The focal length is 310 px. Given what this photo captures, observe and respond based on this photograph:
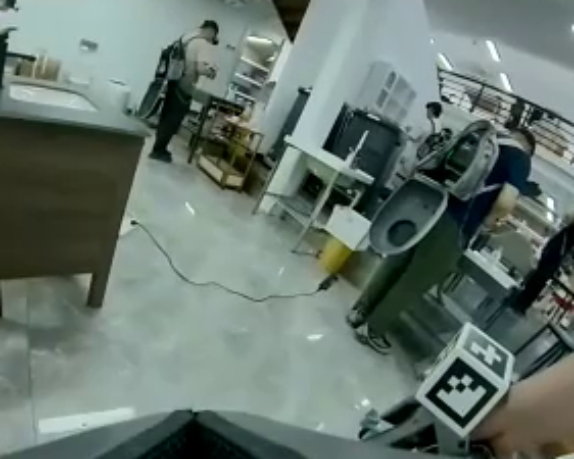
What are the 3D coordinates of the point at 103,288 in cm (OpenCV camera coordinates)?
(-69.5, 22.4, 102.4)

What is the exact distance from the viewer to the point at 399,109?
4791mm

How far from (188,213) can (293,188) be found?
4.026 feet

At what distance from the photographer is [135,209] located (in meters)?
1.944

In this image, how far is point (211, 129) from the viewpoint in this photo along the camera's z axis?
3.698 m

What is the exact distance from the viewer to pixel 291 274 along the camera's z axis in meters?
2.227

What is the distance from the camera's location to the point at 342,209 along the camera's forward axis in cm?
252.3

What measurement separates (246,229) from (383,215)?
3.817ft

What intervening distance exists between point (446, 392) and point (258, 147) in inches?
133.05

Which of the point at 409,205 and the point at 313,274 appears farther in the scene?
the point at 313,274

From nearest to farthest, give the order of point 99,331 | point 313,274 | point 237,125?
point 99,331 → point 313,274 → point 237,125

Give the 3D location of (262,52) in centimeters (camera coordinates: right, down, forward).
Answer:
(-31.0, -333.6, 553.9)

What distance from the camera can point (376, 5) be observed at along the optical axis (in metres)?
2.731

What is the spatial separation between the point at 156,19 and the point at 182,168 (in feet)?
9.887

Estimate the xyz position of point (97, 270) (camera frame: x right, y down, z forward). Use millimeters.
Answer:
(-671, 140, 954)

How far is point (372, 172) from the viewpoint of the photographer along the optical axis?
10.123 feet

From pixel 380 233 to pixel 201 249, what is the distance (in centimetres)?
106.1

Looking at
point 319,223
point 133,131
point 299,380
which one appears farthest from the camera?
point 319,223

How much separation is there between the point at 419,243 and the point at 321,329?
731 mm

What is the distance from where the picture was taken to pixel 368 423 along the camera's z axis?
370 mm

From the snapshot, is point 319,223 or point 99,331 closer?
point 99,331

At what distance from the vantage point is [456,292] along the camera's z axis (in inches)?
117.55
